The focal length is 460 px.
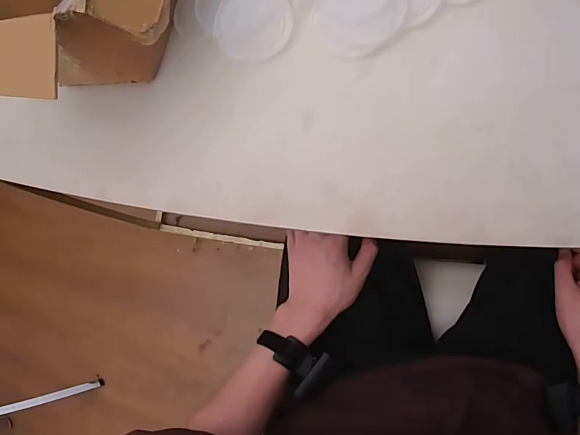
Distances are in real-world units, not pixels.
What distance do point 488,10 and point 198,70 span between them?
32.8 centimetres

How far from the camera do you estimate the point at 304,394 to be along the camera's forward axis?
52.0cm

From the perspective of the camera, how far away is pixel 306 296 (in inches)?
21.48

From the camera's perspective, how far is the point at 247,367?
50.5cm

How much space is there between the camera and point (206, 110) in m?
0.485

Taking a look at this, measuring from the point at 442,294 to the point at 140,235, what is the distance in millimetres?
919

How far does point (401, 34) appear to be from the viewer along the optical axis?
1.390ft

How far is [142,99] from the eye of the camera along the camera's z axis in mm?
506

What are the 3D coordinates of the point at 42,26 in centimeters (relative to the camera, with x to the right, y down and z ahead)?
(-24.0, -16.6, 35.5)

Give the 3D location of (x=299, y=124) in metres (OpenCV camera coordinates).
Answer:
(0.010, -0.094, 0.453)

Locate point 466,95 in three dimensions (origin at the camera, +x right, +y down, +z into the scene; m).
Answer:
(0.172, -0.115, 0.406)

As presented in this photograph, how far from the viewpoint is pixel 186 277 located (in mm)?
1277

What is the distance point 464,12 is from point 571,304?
352 millimetres

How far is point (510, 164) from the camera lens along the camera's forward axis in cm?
38.6

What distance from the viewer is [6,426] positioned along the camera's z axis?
4.848 feet
